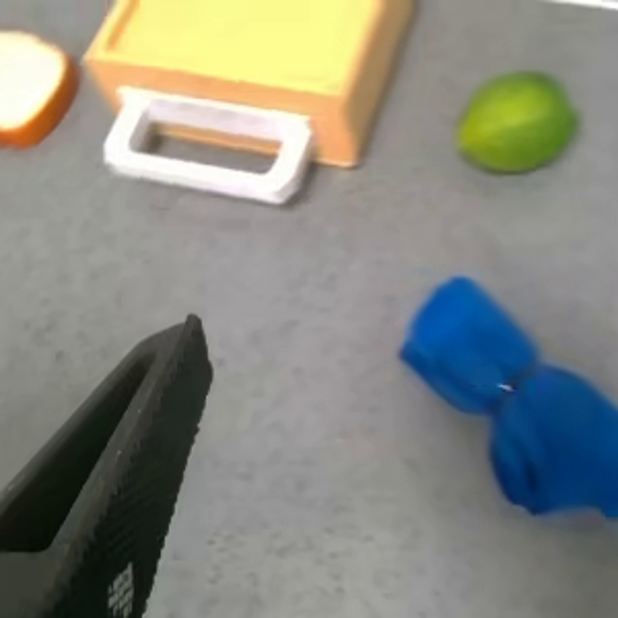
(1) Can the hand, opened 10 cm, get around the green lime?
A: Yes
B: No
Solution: A
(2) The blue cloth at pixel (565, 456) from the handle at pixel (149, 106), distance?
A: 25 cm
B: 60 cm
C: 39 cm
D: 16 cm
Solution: C
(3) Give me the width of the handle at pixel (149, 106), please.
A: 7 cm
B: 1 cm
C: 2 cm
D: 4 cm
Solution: A
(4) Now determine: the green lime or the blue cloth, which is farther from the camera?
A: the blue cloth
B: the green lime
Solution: B
